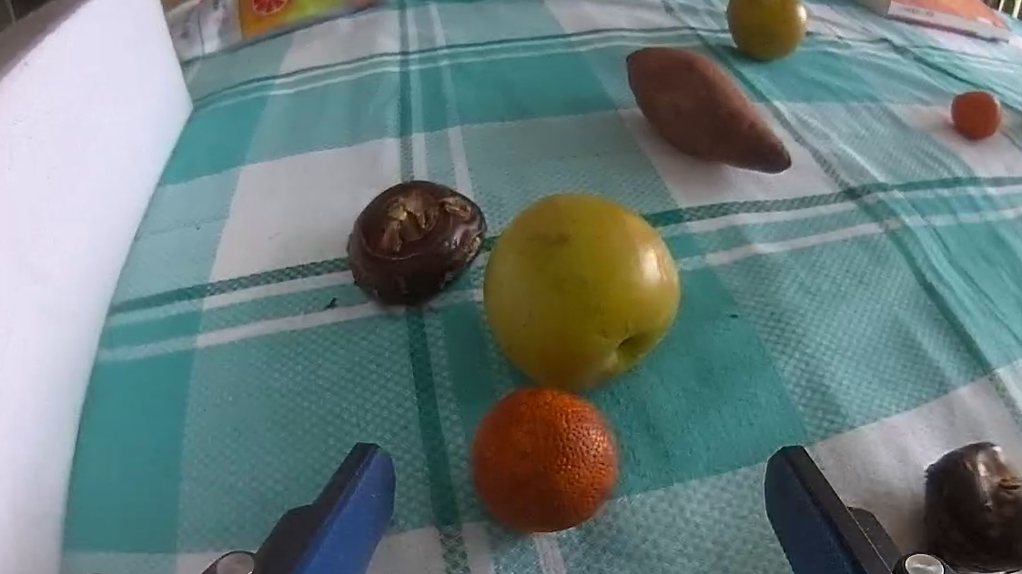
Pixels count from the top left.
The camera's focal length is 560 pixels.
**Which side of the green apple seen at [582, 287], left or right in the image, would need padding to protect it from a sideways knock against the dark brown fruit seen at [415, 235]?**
left

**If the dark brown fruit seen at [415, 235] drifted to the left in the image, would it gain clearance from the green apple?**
yes

